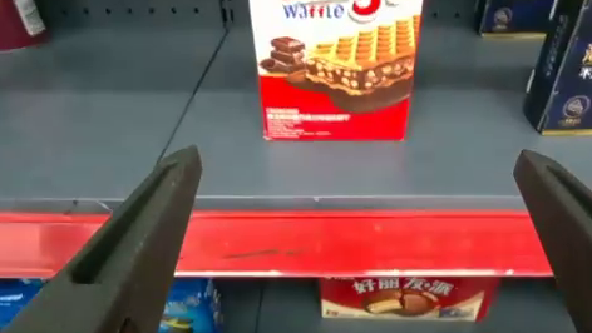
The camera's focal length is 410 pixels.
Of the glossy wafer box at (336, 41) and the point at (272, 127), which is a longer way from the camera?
point at (272, 127)
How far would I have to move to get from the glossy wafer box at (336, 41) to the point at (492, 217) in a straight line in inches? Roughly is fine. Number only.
5
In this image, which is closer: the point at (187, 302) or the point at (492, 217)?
point at (492, 217)
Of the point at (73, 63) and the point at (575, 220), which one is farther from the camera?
point at (73, 63)
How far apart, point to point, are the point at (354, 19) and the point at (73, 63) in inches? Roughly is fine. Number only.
12
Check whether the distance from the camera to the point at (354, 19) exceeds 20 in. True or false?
false
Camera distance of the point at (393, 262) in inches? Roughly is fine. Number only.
9
